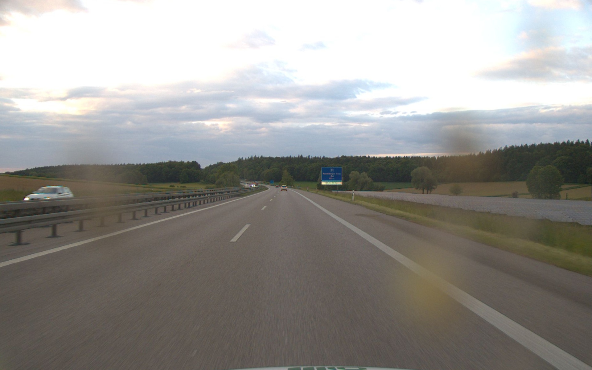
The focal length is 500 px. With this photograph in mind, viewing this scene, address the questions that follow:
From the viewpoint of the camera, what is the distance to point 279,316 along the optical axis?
19.2 ft

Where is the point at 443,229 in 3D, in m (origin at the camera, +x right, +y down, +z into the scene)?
(4.95, 1.58, 17.26)

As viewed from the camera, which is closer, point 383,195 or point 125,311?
point 125,311

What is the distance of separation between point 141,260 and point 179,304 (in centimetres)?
396

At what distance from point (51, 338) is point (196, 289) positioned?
2.53 m

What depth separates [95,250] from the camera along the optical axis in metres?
11.6

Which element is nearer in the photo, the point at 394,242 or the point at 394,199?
the point at 394,242

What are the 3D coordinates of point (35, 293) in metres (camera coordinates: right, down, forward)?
(-3.76, 1.50, 7.07)

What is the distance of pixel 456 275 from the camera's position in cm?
849

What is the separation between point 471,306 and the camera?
248 inches

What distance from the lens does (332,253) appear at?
11179mm

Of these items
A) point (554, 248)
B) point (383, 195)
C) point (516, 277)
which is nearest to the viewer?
point (516, 277)

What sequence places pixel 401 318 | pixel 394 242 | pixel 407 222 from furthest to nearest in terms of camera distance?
pixel 407 222
pixel 394 242
pixel 401 318

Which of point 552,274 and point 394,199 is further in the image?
point 394,199

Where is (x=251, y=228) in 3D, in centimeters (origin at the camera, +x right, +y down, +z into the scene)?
(-175, 154, 1749)

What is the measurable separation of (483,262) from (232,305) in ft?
18.9

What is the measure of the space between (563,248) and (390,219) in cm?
1007

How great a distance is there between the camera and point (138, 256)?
34.5 ft

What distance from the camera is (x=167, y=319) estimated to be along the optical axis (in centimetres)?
565

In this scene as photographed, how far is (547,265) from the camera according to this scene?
31.7 feet

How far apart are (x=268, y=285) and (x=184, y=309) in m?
1.72

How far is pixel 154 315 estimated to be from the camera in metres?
5.79

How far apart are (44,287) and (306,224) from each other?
1252 centimetres
